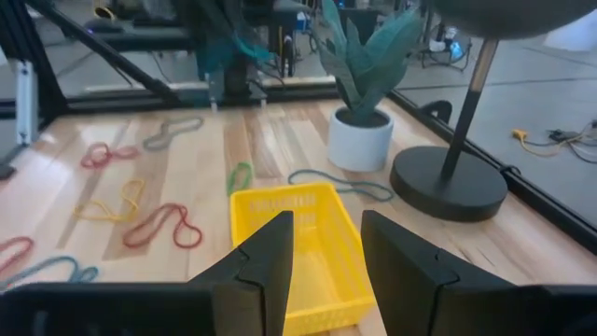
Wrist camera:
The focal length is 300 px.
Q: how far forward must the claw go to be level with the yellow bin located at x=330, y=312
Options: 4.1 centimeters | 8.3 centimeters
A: 8.3 centimeters
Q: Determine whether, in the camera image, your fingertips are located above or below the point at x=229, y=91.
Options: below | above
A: below
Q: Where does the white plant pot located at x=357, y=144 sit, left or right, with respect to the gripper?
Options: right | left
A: right
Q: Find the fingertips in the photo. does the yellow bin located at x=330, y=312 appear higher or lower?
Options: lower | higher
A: lower
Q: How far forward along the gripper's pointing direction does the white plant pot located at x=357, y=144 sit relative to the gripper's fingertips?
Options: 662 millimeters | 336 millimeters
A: 336 millimeters
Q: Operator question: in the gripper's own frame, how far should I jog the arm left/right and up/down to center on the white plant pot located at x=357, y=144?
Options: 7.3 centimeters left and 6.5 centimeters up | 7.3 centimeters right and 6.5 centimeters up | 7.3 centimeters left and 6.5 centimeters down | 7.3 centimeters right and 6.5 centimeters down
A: 7.3 centimeters right and 6.5 centimeters down
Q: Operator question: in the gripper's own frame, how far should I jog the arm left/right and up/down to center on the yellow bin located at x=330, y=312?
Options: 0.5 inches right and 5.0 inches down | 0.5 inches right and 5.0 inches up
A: 0.5 inches right and 5.0 inches down
